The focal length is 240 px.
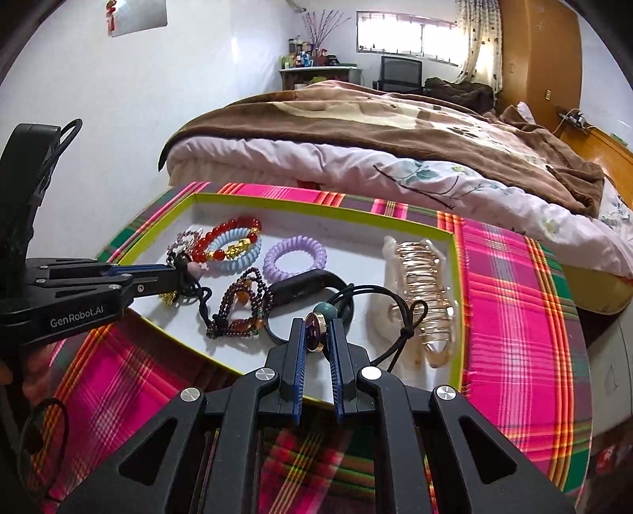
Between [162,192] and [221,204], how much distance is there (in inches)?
53.93

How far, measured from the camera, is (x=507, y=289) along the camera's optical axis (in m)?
0.175

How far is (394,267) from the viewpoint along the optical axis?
0.139 metres

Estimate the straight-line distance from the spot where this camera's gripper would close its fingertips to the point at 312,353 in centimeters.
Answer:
3.0

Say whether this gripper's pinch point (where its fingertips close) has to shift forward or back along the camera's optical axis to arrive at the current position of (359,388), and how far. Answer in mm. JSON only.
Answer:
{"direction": "back", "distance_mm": 55}

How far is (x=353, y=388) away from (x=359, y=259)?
14.5 cm

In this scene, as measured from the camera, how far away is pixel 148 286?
138mm

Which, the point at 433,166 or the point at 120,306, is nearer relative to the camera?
the point at 120,306

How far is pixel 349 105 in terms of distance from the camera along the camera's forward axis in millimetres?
790

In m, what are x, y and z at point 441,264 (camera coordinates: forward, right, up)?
(0.137, 0.078, 0.001)

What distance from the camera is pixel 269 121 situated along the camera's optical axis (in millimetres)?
677

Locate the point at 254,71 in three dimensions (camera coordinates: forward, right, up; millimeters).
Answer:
(1577, -520, 1693)

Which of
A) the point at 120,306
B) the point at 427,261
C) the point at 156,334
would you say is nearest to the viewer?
the point at 120,306

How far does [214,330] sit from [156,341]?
61 millimetres

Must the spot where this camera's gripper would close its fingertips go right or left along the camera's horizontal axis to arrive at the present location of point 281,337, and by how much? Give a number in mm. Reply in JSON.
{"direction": "left", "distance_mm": 23}

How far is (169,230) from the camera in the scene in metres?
0.232

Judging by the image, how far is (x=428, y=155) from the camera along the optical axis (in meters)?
0.502

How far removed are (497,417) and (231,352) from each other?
7.51 inches

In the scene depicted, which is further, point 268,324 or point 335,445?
point 268,324

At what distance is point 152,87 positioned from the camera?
0.879 m

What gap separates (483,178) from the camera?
0.426 metres

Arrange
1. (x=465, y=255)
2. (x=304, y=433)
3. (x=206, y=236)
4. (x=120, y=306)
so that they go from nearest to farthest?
1. (x=120, y=306)
2. (x=304, y=433)
3. (x=465, y=255)
4. (x=206, y=236)

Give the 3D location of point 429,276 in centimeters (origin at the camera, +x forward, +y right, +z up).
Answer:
(13.1, 6.7, -0.6)

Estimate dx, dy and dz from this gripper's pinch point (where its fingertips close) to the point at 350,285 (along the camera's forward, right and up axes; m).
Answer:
(0.036, 0.023, 0.023)

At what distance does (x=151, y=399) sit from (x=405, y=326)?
17.6cm

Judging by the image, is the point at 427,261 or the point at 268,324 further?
the point at 268,324

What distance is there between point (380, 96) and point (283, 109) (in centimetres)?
73.2
